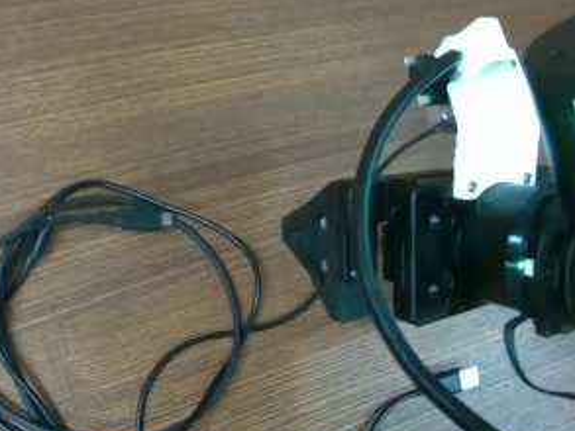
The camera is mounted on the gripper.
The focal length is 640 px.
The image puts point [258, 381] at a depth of 35 cm.
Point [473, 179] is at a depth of 29 cm.
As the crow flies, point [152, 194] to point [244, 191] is 6 cm.
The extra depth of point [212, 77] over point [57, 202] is 6 cm.
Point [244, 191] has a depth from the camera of 38 cm.
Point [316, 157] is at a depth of 41 cm.
